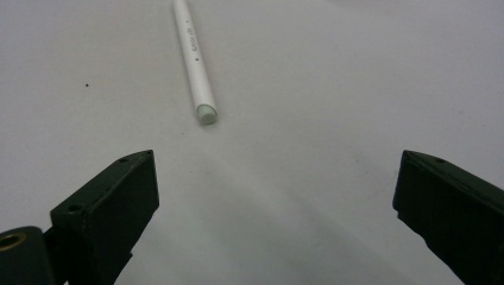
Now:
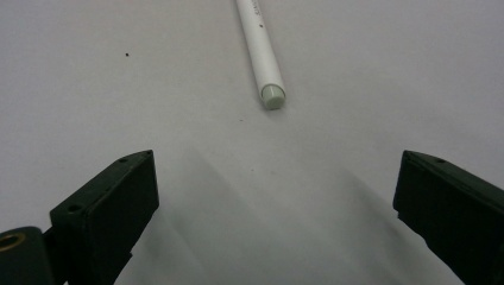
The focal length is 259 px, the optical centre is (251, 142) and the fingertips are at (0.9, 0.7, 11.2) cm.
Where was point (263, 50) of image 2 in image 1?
[199, 78]
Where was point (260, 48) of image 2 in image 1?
[197, 76]
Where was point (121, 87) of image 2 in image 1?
[81, 111]
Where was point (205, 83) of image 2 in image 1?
[153, 106]
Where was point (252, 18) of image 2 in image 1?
[190, 53]
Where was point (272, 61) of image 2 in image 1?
[206, 86]
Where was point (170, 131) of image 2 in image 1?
[123, 145]
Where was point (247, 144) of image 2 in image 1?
[187, 152]
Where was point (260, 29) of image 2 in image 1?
[196, 61]
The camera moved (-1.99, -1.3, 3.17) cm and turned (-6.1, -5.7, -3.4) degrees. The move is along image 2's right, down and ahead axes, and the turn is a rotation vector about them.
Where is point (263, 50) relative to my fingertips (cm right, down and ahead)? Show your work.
Match in image 1: (199, 78)
Lens distortion: small
Without the rotation = (199, 78) rotated by (6.1, 5.7, 3.4) degrees = (229, 47)
Shift in x = 229 - 263 = -34 px
Pixels from centre = 229 - 251 = -22 px
Depth = (focal length · move right - pixels from centre · move ahead) / shift = (259 · (-1.99) - (-22) · 3.17) / (-34) = (-515.41 - (-69.74)) / (-34) = -445.67 / (-34) = 13.1 cm
Right of the camera = (x - centre x) · depth / focal length = (263 - 251) · 13.1 / 259 = 0.6 cm
Down from the camera = (y - centre y) · depth / focal length = (50 - 142) · 13.1 / 259 = -4.7 cm
Offset = (right, down, depth) - fingertips = (0.6, -4.7, 13.1) - (0.9, 0.7, 11.2) = (-0.3, -5.4, 1.9) cm
Would closing now pinch that exact spot? no
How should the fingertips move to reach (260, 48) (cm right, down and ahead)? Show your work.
Match in image 1: (197, 76)
Lens distortion: small
Without the rotation = (197, 76) rotated by (6.1, 5.7, 3.4) degrees = (227, 45)
Shift in x = 227 - 260 = -33 px
Pixels from centre = 227 - 251 = -24 px
Depth = (focal length · move right - pixels from centre · move ahead) / shift = (259 · (-1.99) - (-24) · 3.17) / (-33) = (-515.41 - (-76.08)) / (-33) = -439.33 / (-33) = 13.3 cm
Right of the camera = (x - centre x) · depth / focal length = (260 - 251) · 13.3 / 259 = 0.5 cm
Down from the camera = (y - centre y) · depth / focal length = (48 - 142) · 13.3 / 259 = -4.8 cm
Offset = (right, down, depth) - fingertips = (0.5, -4.8, 13.3) - (0.9, 0.7, 11.2) = (-0.4, -5.5, 2.1) cm
Would closing now pinch that exact spot? no
